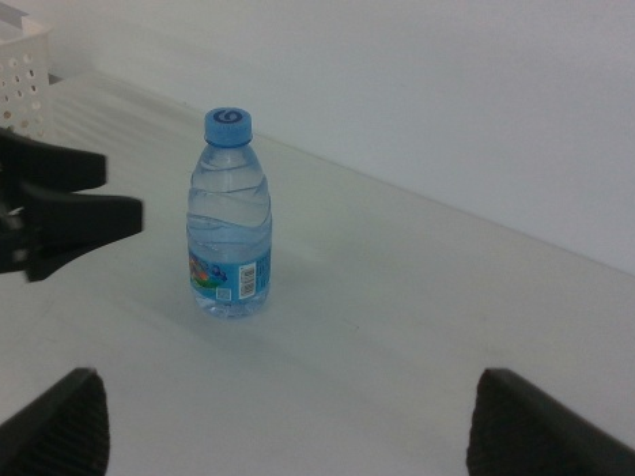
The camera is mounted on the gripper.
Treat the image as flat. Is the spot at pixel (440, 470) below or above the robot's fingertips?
below
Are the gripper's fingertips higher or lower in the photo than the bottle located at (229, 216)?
lower
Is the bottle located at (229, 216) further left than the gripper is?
yes
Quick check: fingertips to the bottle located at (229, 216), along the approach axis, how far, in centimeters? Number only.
31
